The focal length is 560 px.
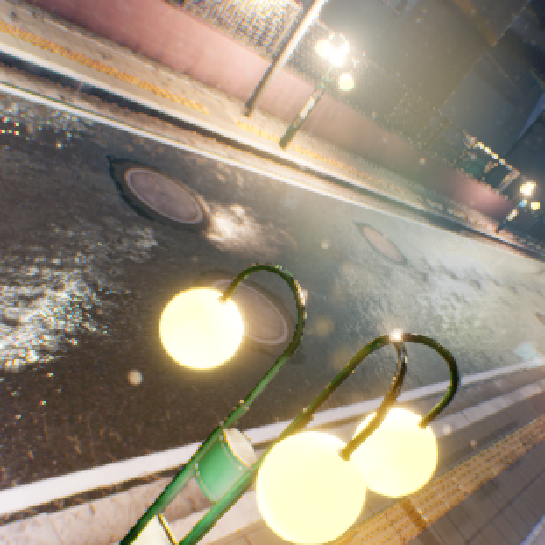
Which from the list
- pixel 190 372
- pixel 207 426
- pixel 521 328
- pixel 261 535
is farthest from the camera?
pixel 521 328

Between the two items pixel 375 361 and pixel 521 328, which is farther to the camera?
pixel 521 328

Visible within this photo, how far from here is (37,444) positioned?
3.74 meters

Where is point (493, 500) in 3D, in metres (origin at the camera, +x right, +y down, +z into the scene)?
(2.54, 2.63, 5.93)

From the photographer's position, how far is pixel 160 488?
3.94 meters

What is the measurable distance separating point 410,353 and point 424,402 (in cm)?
116

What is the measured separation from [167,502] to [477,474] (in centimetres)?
519

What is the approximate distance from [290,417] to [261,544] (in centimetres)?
173

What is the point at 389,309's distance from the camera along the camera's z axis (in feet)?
30.4

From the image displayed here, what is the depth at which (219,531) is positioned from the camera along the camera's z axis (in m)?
3.66

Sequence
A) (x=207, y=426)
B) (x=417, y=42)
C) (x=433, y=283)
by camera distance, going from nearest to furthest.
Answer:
(x=207, y=426) < (x=433, y=283) < (x=417, y=42)

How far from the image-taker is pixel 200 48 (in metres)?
11.3

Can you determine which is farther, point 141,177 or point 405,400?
point 141,177

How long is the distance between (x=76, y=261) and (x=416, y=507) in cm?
391

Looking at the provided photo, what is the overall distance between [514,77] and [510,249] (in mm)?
46238

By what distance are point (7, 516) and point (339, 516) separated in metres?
2.69

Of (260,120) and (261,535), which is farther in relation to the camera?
(260,120)

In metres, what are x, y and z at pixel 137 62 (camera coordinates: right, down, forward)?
(-2.22, -3.55, 10.52)

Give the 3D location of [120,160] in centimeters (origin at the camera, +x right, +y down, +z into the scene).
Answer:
(-186, -137, 764)

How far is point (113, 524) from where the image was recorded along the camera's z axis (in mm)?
3534

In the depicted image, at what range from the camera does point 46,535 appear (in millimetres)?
3279

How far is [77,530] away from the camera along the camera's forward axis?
3.40 meters

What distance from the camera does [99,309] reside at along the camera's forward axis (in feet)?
16.8
